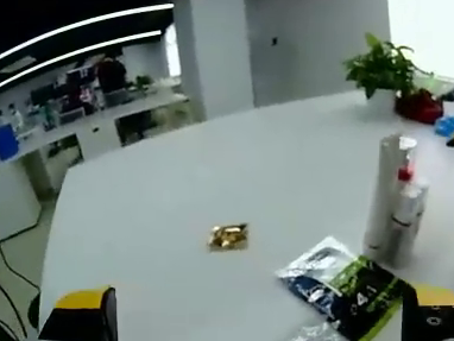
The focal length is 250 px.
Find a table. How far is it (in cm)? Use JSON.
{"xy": [205, 163], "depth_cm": 73.0}
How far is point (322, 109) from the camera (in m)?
1.215
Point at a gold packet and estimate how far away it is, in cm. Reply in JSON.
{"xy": [229, 238], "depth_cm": 42.0}
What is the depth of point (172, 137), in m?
1.041
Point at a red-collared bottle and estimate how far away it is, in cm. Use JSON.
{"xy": [410, 208], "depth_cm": 26.1}
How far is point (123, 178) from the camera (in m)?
0.708
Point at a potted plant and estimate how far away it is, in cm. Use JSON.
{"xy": [385, 69], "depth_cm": 91.4}
